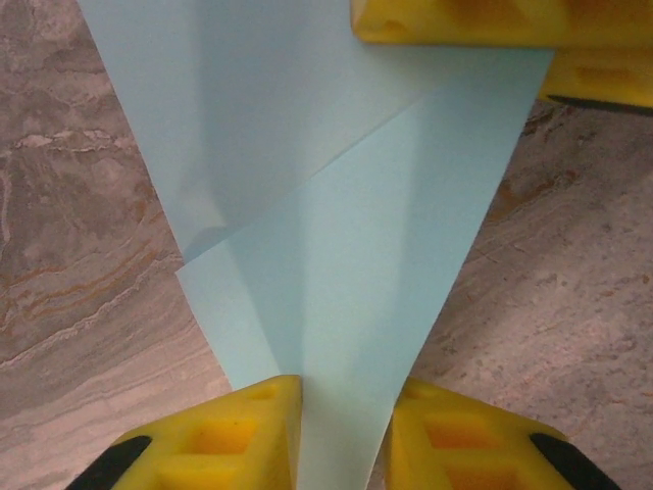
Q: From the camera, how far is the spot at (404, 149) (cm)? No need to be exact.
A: 9 cm from the camera.
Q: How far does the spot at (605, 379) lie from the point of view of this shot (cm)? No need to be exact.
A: It's roughly 10 cm from the lens.
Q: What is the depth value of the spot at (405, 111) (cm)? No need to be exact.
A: That's 9 cm.
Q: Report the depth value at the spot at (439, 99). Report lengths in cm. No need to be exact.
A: The spot at (439, 99) sits about 8 cm away.
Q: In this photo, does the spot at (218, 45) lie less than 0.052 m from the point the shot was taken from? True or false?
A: False.
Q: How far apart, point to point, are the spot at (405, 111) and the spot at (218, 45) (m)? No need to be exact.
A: About 0.05 m apart.
